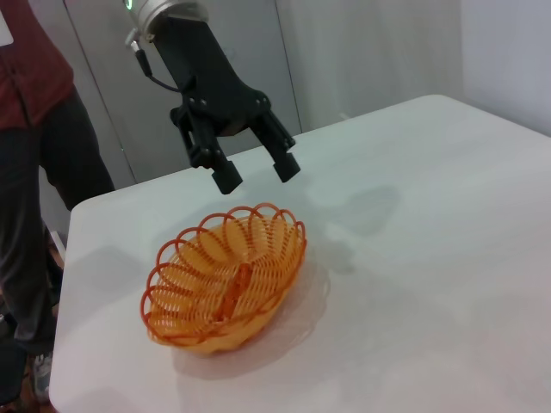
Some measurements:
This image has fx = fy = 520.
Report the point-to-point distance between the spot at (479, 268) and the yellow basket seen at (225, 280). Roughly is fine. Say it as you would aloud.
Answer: Two hundred thirty-nine millimetres.
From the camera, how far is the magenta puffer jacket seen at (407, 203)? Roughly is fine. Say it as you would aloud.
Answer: Not found.
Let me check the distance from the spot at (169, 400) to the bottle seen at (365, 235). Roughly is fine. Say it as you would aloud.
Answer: No bottle in this image.
